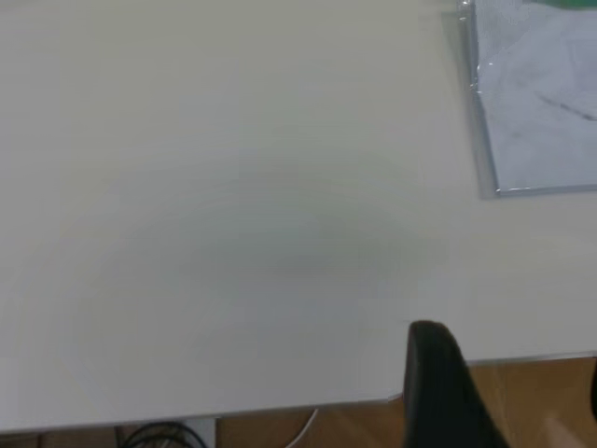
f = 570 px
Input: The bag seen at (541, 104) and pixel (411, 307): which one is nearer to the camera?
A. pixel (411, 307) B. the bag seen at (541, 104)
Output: A
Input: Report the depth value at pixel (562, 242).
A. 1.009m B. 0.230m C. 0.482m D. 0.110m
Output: C
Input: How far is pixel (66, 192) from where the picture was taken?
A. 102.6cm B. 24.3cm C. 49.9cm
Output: C
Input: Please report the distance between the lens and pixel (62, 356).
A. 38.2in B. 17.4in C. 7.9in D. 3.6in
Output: B
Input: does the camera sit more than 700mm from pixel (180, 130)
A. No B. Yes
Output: A
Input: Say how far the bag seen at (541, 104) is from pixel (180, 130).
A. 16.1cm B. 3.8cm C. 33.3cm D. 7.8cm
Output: C
